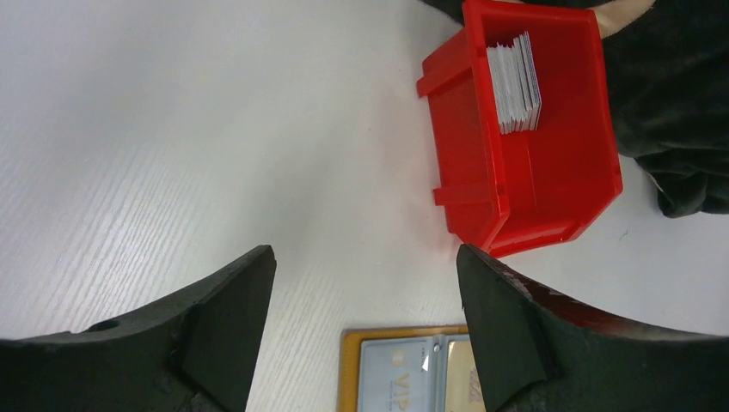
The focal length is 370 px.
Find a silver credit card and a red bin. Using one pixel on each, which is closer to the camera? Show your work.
Silver credit card: at (395, 360), depth ≈ 28.4 cm
Red bin: at (532, 182), depth ≈ 34.4 cm
Comparison: 28.4 < 34.4
Closer: silver credit card
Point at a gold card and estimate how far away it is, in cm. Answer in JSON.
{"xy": [467, 375], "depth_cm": 30.3}
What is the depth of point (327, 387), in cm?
26.8
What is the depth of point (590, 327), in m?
0.067
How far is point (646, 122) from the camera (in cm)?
34.1
